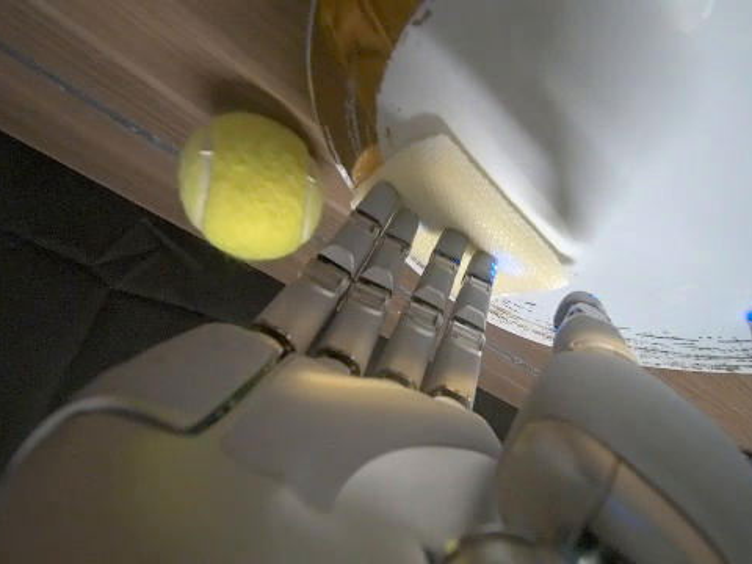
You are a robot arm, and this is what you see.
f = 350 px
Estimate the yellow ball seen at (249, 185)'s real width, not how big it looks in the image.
In reality, the yellow ball seen at (249, 185) is 5.7 cm wide.

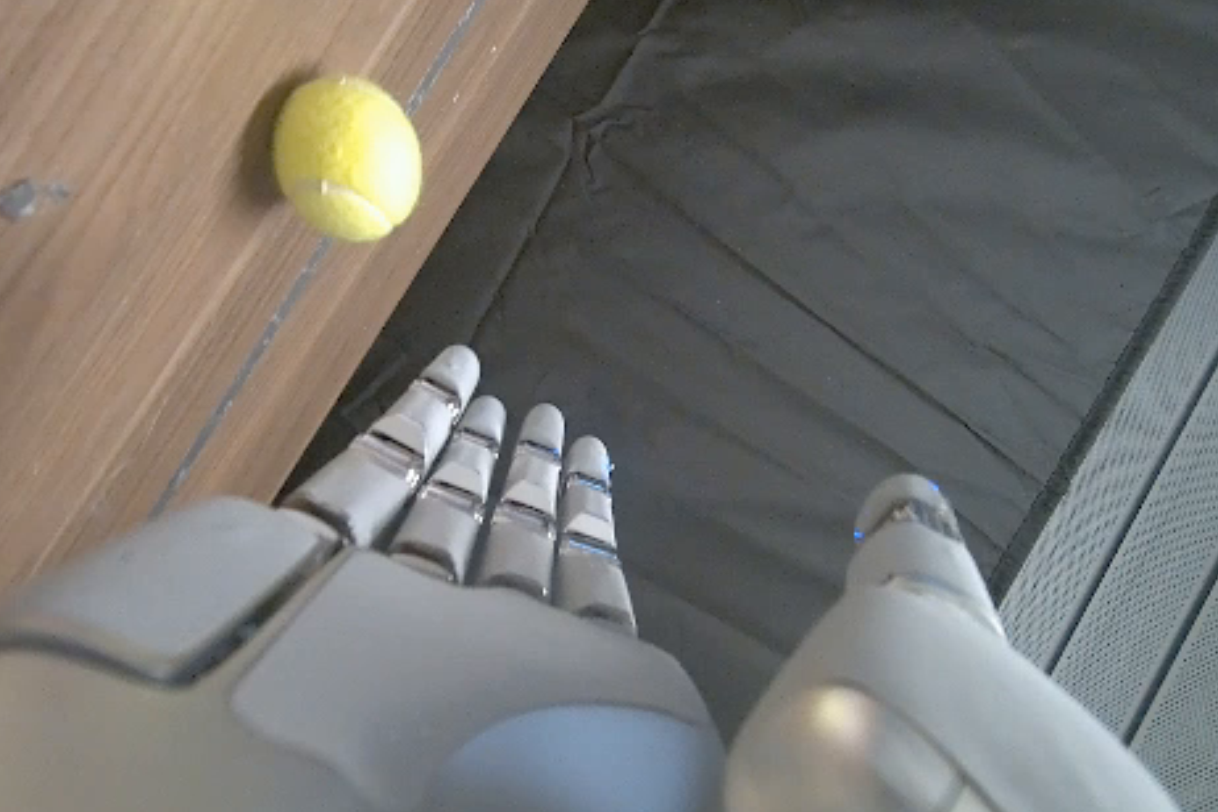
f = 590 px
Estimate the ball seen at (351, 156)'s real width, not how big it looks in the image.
In reality, the ball seen at (351, 156) is 6.2 cm wide.

